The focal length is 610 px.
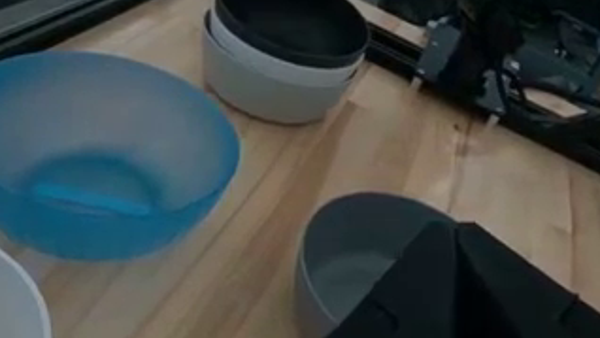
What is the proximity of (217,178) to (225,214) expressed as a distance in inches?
1.99

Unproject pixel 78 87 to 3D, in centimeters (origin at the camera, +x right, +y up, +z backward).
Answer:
(-15.8, 6.0, -47.5)

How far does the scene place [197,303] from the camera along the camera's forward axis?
400mm

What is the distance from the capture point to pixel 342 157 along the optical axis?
58.3 cm

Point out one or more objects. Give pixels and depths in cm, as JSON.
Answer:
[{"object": "white bowl", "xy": [268, 80], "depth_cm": 56.8}, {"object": "blue bowl", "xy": [89, 152], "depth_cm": 48.8}, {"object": "dark grey bowl", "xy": [363, 259], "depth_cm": 46.8}]

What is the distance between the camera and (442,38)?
749mm

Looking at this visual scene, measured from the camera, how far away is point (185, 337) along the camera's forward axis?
0.378 meters

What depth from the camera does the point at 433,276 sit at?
0.079 m

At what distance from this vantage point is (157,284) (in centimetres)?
40.5

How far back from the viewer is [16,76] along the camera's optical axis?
1.447 ft

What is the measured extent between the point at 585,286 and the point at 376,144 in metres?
0.247

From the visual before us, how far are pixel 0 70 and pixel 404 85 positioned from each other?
0.448 m

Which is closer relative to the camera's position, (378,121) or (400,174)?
(400,174)

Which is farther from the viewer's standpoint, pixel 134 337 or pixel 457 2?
pixel 457 2

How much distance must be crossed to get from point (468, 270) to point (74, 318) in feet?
1.084

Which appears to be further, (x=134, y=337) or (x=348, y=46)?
(x=348, y=46)

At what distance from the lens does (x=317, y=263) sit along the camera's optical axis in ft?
1.458

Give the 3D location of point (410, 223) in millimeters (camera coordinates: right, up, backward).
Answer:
(88, -43, -474)
